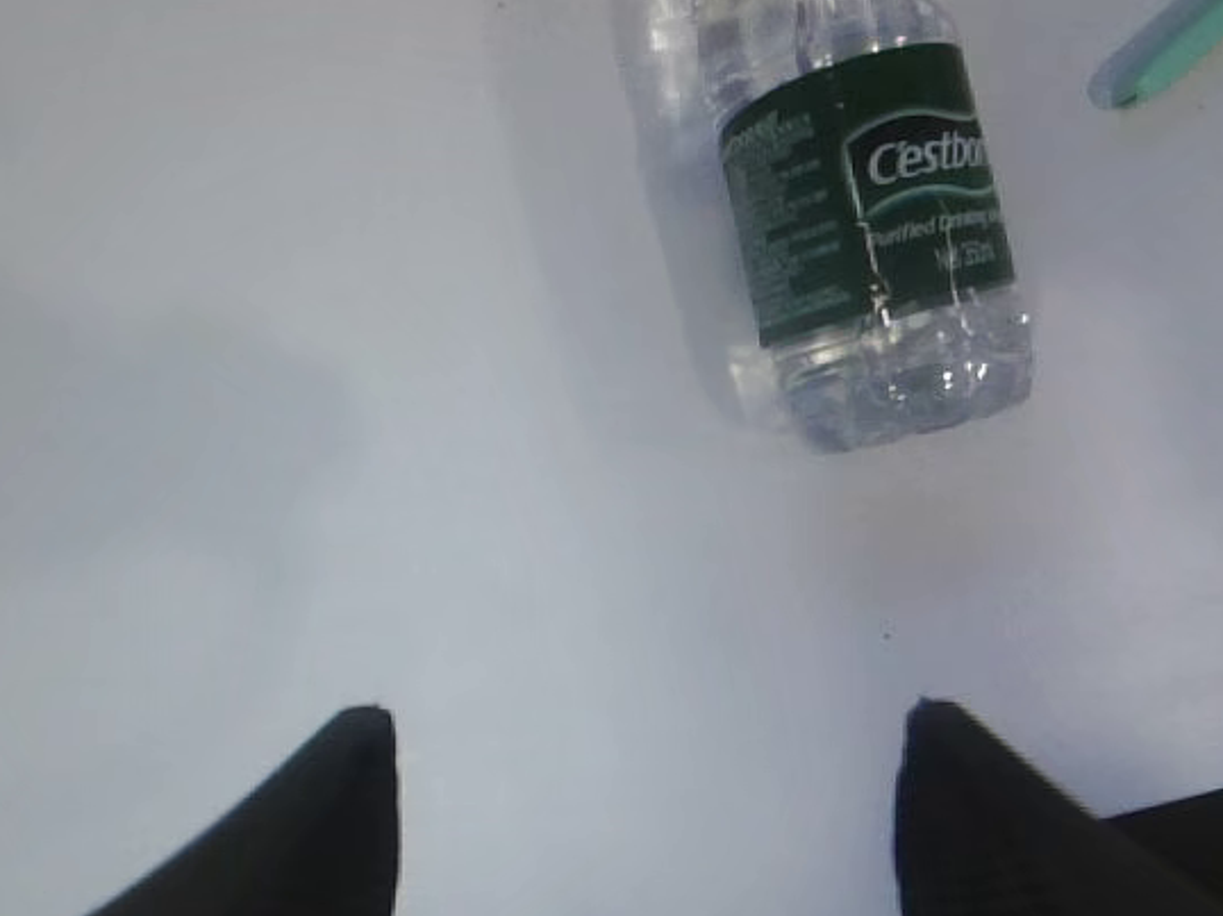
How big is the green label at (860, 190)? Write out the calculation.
Real size ≈ 5.6 cm
Endpoints: (736, 219), (987, 162)
Size in pixels = √((987 − 736)² + (219 − 162)²) = 257 px
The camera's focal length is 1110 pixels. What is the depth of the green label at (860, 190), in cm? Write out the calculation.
Distance from the camera = focal length × real size / size in pixels = 1110 × 5.6 / 257 = 24.2 cm
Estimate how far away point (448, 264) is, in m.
0.301
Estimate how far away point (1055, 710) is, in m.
0.307
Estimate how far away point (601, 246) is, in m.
0.300
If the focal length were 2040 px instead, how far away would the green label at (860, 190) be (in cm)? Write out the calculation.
Distance from the camera = focal length × real size / size in pixels = 2040 × 5.6 / 257 = 44.5 cm
